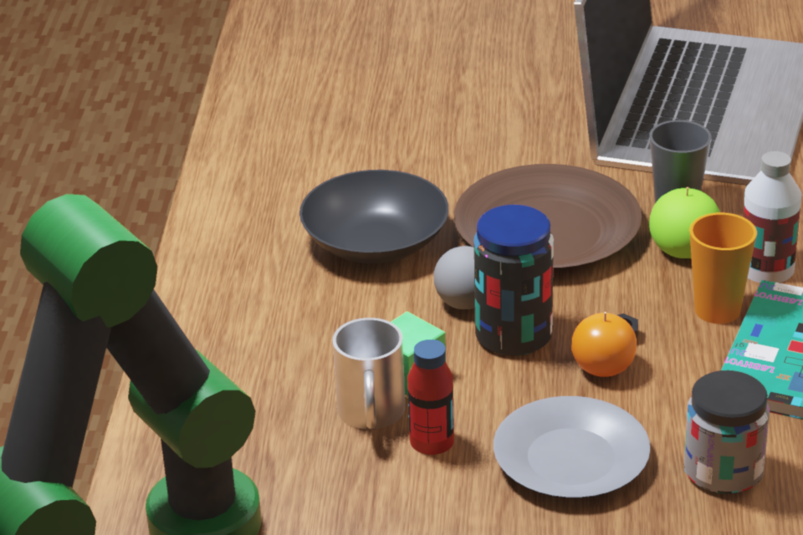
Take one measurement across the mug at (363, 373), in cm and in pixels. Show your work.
Real size ~ 6.7 cm
Endpoints: (335, 374), (403, 372)
Apparent size = sqrt((403 - 335)**2 + (374 - 372)**2) = 68 px
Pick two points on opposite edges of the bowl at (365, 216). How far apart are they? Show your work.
Real size ~ 16.1 cm
Endpoints: (299, 216), (447, 216)
Apparent size = 447 - 299 = 148 px
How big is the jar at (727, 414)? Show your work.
Real size ~ 11.4 cm
Endpoints: (721, 492), (731, 370)
Apparent size = sqrt((731 - 721)**2 + (492 - 370)**2) = 122 px
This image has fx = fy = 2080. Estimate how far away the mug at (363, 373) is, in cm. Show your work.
Depth = focal length * real size / apparent size = 2080 * 6.7 / 68 = 204.9 cm
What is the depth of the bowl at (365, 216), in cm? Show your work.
Depth = focal length * real size / apparent size = 2080 * 16.1 / 148 = 226.3 cm
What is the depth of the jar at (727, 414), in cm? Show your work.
Depth = focal length * real size / apparent size = 2080 * 11.4 / 122 = 194.4 cm
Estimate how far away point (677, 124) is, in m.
2.31
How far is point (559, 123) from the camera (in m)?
2.50
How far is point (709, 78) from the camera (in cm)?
255.2
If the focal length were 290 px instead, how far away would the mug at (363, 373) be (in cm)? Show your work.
Depth = focal length * real size / apparent size = 290 * 6.7 / 68 = 28.6 cm
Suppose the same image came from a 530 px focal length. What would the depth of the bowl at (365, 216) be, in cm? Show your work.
Depth = focal length * real size / apparent size = 530 * 16.1 / 148 = 57.7 cm
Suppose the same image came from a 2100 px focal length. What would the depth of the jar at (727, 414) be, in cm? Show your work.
Depth = focal length * real size / apparent size = 2100 * 11.4 / 122 = 196.2 cm
